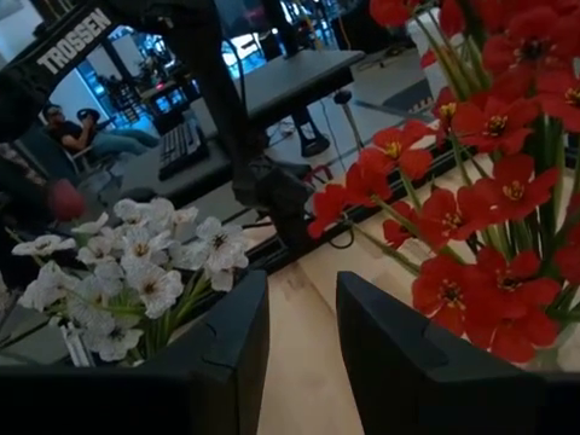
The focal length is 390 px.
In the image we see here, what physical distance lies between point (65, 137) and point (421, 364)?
210.55 inches

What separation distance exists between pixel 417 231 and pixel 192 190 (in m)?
0.846

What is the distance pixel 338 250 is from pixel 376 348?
547mm

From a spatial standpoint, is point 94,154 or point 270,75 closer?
point 270,75

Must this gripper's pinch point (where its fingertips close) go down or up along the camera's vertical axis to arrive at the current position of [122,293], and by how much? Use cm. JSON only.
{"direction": "down", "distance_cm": 3.1}

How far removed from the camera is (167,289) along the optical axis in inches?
9.79

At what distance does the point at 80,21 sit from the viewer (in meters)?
0.409

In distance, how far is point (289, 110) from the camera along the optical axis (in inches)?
38.69

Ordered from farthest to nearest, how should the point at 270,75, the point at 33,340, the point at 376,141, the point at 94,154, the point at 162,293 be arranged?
the point at 94,154 → the point at 33,340 → the point at 270,75 → the point at 162,293 → the point at 376,141

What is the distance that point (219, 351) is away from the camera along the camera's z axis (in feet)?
0.205

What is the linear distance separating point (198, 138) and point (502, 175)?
3.459 feet

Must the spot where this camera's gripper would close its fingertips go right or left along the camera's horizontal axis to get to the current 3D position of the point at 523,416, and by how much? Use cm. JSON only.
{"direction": "right", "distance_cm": 1.9}

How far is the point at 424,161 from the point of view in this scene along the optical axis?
0.189 metres

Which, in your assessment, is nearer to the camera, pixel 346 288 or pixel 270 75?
pixel 346 288

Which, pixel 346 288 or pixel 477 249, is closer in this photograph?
pixel 346 288

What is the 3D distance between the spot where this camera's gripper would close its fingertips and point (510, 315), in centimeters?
9.8

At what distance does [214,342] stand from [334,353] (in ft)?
1.398

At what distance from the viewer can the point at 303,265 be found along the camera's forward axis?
625mm

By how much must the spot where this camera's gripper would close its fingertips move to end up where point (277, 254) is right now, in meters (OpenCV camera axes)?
(-0.026, 0.041, 0.535)

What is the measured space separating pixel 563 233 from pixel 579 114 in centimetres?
4.9

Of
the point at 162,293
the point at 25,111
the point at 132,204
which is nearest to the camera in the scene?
the point at 162,293

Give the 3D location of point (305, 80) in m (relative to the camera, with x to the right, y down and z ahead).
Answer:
(0.036, -0.346, 0.993)

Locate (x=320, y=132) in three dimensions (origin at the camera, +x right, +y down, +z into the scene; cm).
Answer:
(25.3, -71.6, 332.6)

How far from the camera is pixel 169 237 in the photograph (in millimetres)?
261

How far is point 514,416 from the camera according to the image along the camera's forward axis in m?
0.041

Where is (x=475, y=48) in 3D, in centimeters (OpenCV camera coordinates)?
(9.1, -8.3, 19.9)

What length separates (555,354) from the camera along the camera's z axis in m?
0.263
